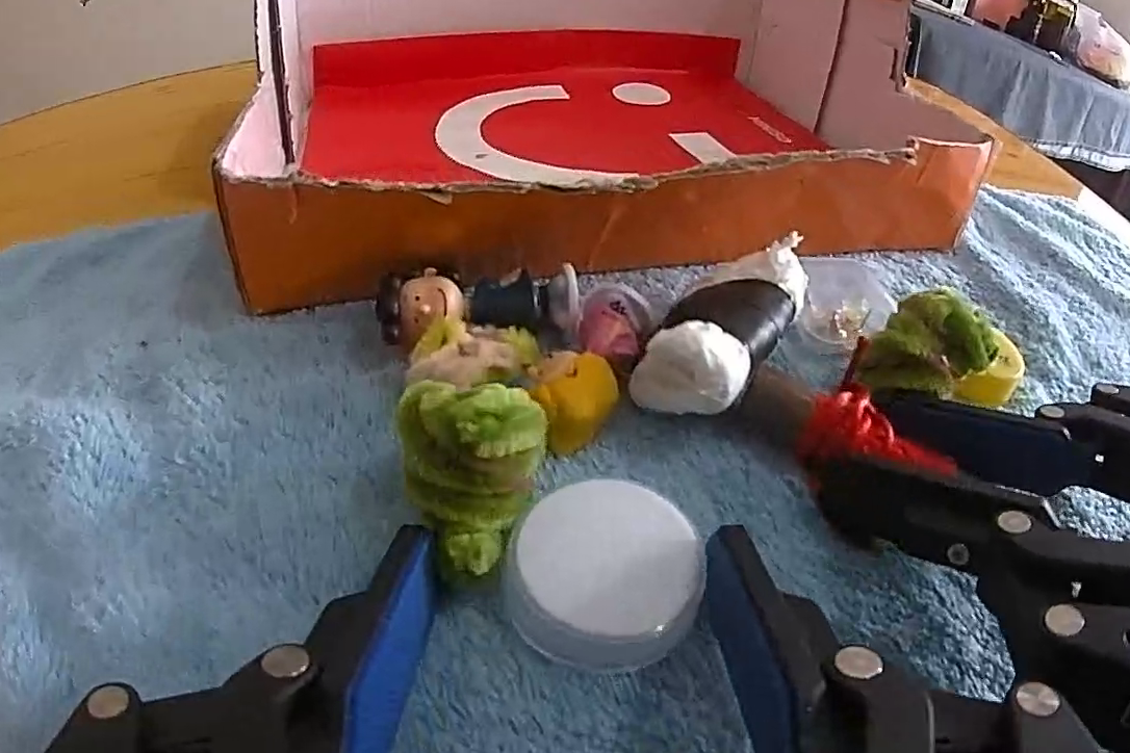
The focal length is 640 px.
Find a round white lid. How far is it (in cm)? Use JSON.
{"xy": [607, 572], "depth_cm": 11.2}
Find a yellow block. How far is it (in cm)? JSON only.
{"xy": [576, 394], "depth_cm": 13.8}
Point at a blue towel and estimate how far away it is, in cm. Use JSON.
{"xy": [53, 488], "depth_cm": 11.9}
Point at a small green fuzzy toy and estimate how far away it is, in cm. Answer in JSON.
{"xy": [468, 463], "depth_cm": 11.1}
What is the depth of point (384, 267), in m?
0.168
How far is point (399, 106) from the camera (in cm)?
29.4
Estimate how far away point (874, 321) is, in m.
0.183
